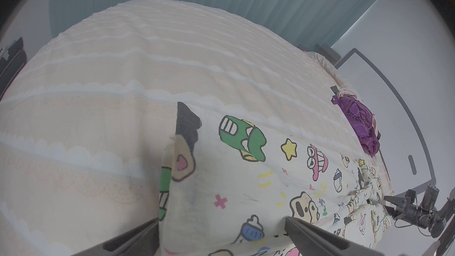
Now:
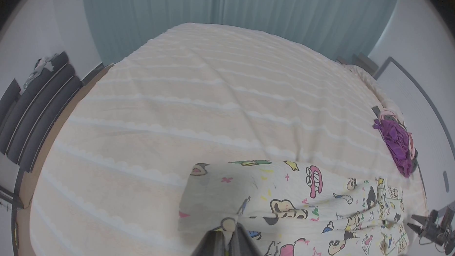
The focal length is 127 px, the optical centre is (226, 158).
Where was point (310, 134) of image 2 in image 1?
[240, 83]
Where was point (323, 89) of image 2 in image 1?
[273, 55]
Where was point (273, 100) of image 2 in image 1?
[193, 47]
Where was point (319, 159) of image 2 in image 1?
[251, 113]
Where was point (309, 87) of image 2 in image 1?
[253, 48]
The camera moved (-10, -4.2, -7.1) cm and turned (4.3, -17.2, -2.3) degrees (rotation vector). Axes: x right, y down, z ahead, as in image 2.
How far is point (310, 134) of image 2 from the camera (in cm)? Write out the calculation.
In image 1: (240, 83)
Lens distortion: too large to triangulate
Estimated depth ~ 22.7 cm
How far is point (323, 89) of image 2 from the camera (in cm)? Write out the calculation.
In image 1: (273, 55)
Lens distortion: too large to triangulate
Estimated depth ~ 34.5 cm
